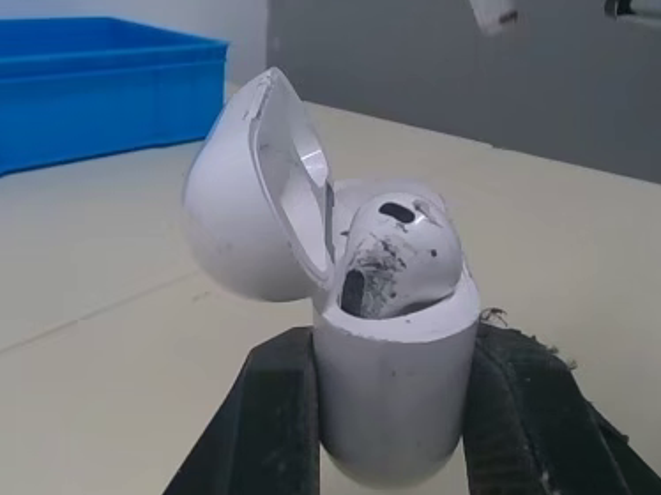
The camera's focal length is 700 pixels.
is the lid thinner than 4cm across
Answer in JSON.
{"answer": true}
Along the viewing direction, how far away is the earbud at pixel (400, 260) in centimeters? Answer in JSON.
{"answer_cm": 7.6}
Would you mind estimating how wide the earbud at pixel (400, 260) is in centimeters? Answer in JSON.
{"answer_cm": 1.3}
